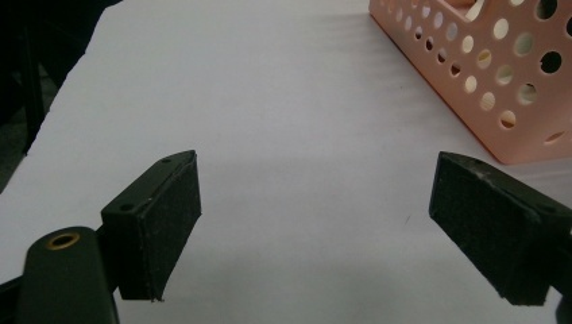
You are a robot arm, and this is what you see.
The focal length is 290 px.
Quick one: pixel column 509, row 226 or pixel column 201, row 89, which is farther out from the camera?
(1) pixel column 509, row 226
(2) pixel column 201, row 89
Answer: 2
Assess if pixel column 200, row 45 is at a larger distance from the camera than pixel column 134, row 92.
(1) No
(2) Yes
Answer: 2
distance pixel column 509, row 226 and pixel column 201, row 89
(1) 11 centimeters
(2) 18 centimeters
Answer: 2
